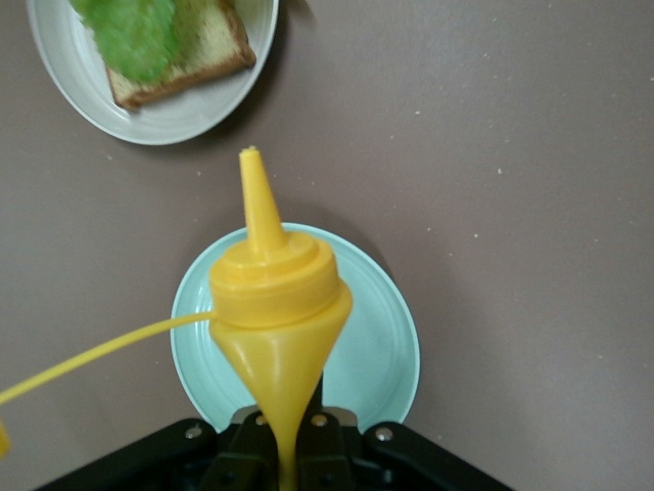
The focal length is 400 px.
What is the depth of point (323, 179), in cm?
29.8
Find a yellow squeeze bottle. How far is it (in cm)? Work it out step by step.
Location: (282, 301)
Endpoints: (213, 305), (336, 337)
Size in pixels = √((336 - 213)² + (337 - 305)²) = 127 px
True size ≈ 3.7 cm
Depth = focal length · true size / size in pixels = 400 · 3.7 / 127 = 11.7 cm
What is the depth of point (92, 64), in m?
0.311
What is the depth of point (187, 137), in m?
0.289
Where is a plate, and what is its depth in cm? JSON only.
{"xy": [182, 117], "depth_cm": 30.9}
